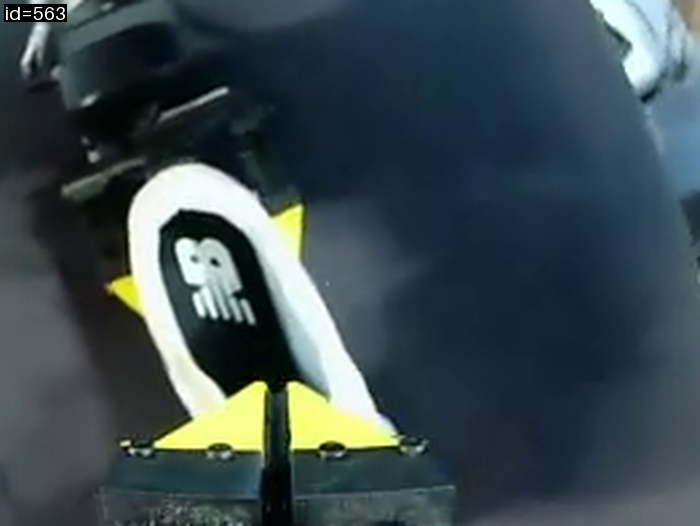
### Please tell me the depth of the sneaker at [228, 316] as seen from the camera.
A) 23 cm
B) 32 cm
B) 32 cm

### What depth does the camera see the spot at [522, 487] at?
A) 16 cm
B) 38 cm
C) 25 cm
B) 38 cm

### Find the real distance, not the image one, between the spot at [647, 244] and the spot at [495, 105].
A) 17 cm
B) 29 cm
A) 17 cm

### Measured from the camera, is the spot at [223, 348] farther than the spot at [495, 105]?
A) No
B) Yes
A) No

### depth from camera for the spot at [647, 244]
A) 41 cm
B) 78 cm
A) 41 cm

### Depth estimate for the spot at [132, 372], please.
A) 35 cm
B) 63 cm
A) 35 cm

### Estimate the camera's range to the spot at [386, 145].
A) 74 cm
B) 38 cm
B) 38 cm

